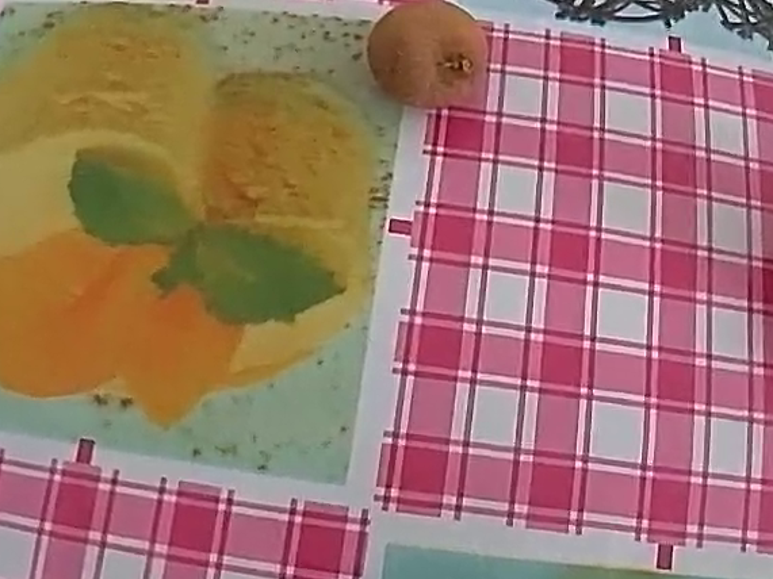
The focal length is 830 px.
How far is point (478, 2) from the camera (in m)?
0.200
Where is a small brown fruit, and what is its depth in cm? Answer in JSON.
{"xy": [425, 49], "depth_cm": 17.0}
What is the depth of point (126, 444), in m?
0.168
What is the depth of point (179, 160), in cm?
18.7
